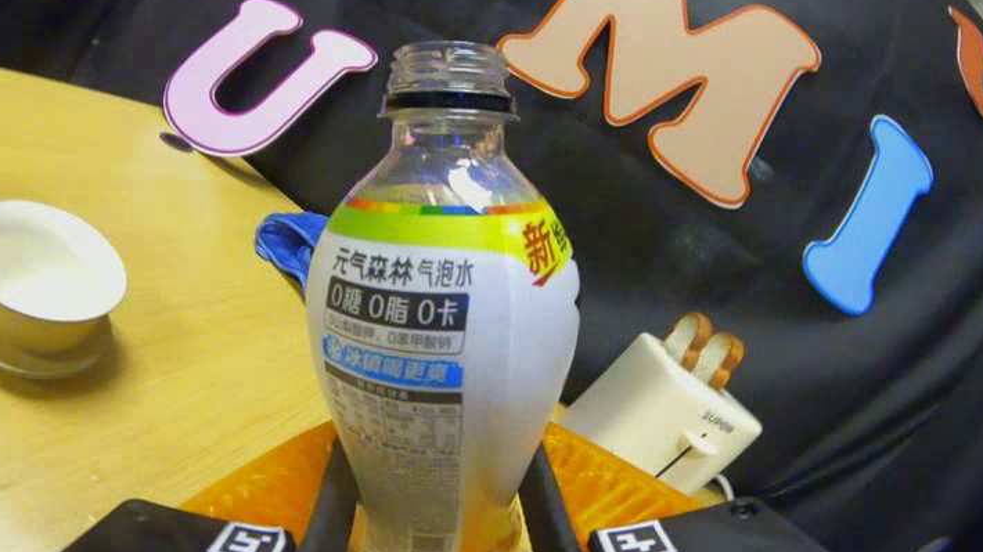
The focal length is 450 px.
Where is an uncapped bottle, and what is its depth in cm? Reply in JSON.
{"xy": [443, 324], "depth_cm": 7.4}
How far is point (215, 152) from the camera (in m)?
0.63
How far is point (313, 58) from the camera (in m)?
0.68
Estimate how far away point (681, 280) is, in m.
0.52
